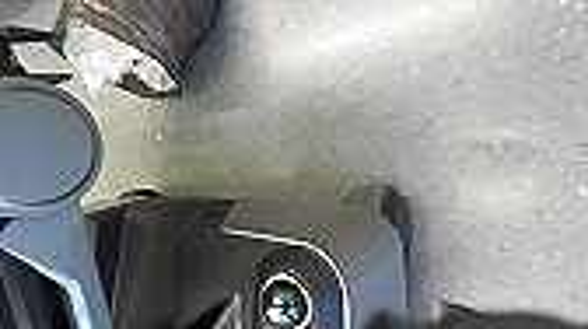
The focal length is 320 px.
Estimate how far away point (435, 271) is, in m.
0.48
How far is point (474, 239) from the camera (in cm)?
45.4
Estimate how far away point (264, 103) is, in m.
0.63
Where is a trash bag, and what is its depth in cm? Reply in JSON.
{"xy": [134, 40], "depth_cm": 51.4}
